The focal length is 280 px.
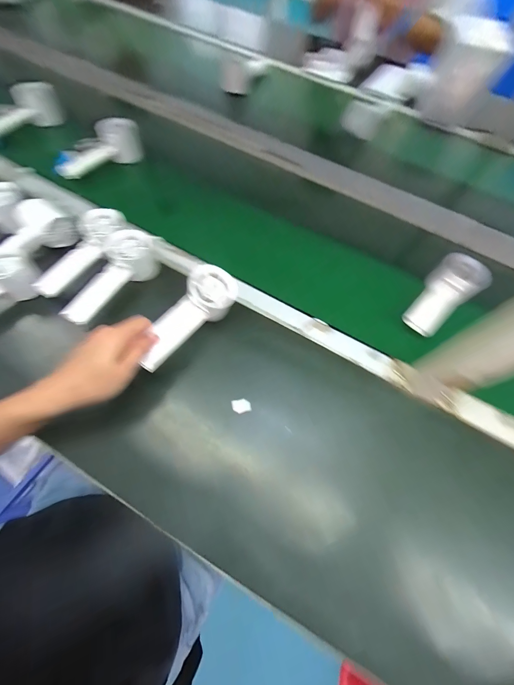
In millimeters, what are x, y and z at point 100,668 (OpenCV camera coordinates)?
(-190, 396, 337)

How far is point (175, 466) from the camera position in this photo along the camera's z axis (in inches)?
17.60

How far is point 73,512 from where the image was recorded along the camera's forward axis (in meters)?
0.44

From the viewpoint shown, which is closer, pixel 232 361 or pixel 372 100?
pixel 232 361

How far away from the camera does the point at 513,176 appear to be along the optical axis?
80.0cm

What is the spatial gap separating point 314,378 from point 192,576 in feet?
1.27

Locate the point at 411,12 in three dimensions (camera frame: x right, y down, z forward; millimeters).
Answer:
(479, -1020, 856)

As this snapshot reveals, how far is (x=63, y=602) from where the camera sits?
1.224ft

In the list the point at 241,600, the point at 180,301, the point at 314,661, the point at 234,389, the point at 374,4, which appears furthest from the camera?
the point at 241,600

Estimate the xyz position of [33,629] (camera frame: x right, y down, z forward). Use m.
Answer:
(-0.280, 0.360, 0.347)

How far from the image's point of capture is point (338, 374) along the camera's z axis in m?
0.46

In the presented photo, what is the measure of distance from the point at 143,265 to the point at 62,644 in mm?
505

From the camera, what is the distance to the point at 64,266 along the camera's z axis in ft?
1.40

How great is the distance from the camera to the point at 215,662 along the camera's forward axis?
950mm

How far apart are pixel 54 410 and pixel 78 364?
0.162ft

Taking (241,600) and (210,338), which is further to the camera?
(241,600)

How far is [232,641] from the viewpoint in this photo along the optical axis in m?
0.98

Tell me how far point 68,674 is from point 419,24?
1673mm

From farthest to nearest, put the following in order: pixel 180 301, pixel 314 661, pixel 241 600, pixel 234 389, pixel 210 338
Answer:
1. pixel 241 600
2. pixel 314 661
3. pixel 234 389
4. pixel 210 338
5. pixel 180 301

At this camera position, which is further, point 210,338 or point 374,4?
point 374,4

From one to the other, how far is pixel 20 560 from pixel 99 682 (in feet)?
0.59

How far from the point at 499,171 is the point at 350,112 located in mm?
477

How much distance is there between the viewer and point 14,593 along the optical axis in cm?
36.1
